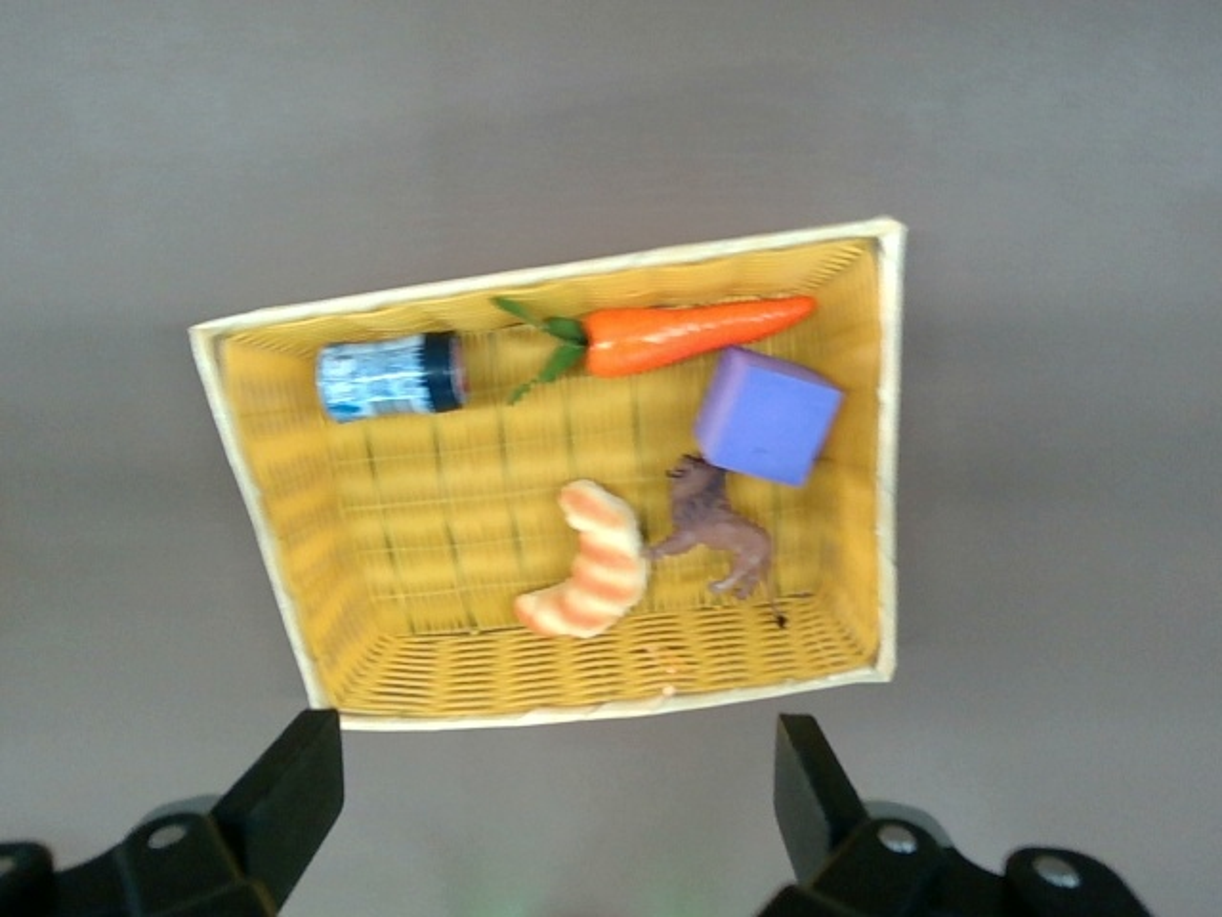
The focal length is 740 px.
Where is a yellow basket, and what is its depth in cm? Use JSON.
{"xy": [405, 526], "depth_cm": 51.3}
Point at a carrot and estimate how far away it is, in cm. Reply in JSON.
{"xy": [621, 342], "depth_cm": 43.4}
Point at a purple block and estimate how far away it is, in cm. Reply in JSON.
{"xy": [766, 419], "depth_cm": 42.6}
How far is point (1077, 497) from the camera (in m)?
0.51
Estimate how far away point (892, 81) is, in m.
0.43
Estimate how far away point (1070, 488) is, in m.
0.51
